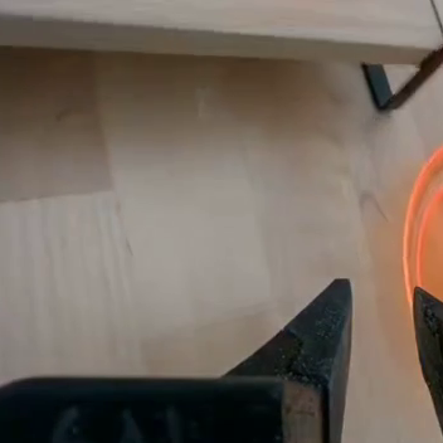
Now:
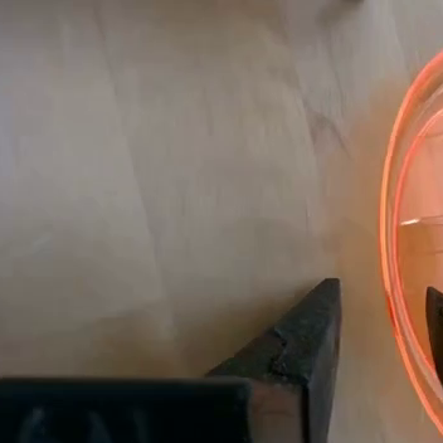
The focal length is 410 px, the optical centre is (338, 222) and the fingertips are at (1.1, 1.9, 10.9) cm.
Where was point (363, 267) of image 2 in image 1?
[396, 292]
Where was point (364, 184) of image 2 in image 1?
[395, 235]
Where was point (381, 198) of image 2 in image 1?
[404, 241]
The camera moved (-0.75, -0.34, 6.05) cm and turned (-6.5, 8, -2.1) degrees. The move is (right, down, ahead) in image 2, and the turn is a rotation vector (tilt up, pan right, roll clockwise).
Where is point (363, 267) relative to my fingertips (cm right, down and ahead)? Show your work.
Match in image 1: (396, 292)
Lens distortion: small
Corrected for the turn = (396, 292) rotated by (6.5, -8, 2.1) degrees = (336, 245)
Shift in x = 336 - 363 = -27 px
Pixels from centre = 336 - 338 = -2 px
Depth = (focal length · move right - pixels from centre · move ahead) / shift = (410 · (-0.75) - (-2) · 6.05) / (-27) = (-307.5 - (-12.1)) / (-27) = -295.4 / (-27) = 10.9 cm
Right of the camera = (x - centre x) · depth / focal length = (363 - 338) · 10.9 / 410 = 0.7 cm
Down from the camera = (y - centre y) · depth / focal length = (267 - 222) · 10.9 / 410 = 1.2 cm
Offset = (right, down, depth) - fingertips = (0.7, 1.2, 10.9) - (1.1, 1.9, 10.9) = (-0.4, -0.7, 0.0) cm
Would the fingertips close on that exact spot? yes
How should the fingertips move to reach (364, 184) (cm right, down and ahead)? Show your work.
Match in image 1: (395, 235)
Lens distortion: small
Corrected for the turn = (395, 235) rotated by (6.5, -8, 2.1) degrees = (338, 189)
Shift in x = 338 - 364 = -26 px
Pixels from centre = 338 - 338 = 0 px
Depth = (focal length · move right - pixels from centre · move ahead) / shift = (410 · (-0.75) - 0 · 6.05) / (-26) = (-307.5 - 0) / (-26) = -307.5 / (-26) = 11.8 cm
Right of the camera = (x - centre x) · depth / focal length = (364 - 338) · 11.8 / 410 = 0.7 cm
Down from the camera = (y - centre y) · depth / focal length = (184 - 222) · 11.8 / 410 = -1.1 cm
Offset = (right, down, depth) - fingertips = (0.7, -1.1, 11.8) - (1.1, 1.9, 10.9) = (-0.4, -3.0, 0.9) cm
Would the fingertips close on that exact spot? no
